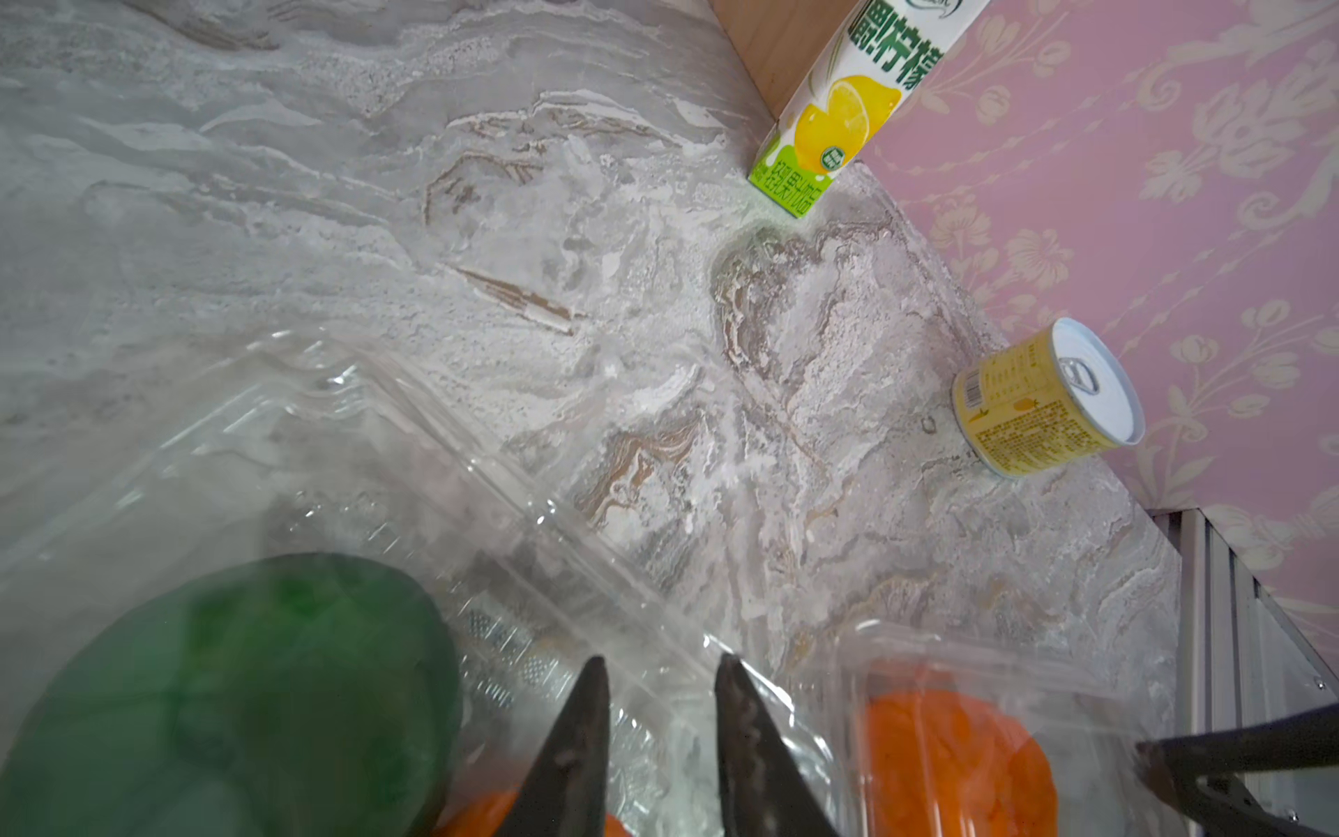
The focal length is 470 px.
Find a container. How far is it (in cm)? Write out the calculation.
Position in the image: (895, 36)
Endpoints: (823, 50), (893, 111)
Apparent size = sqrt((893 - 823)^2 + (111 - 50)^2) = 93 px
Actual size: about 4.6 cm
Depth = focal length * actual size / apparent size = 470 * 4.6 / 93 = 23.2 cm
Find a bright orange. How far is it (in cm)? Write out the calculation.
Position in the image: (959, 768)
Endpoints: (872, 763), (1048, 763)
Apparent size = 1048 - 872 = 176 px
Actual size: about 6.0 cm
Depth = focal length * actual size / apparent size = 470 * 6.0 / 176 = 16.0 cm
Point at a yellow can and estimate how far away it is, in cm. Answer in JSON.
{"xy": [1043, 402], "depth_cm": 26.2}
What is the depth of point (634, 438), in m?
0.20
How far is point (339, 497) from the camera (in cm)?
14.7
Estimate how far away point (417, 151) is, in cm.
20.5
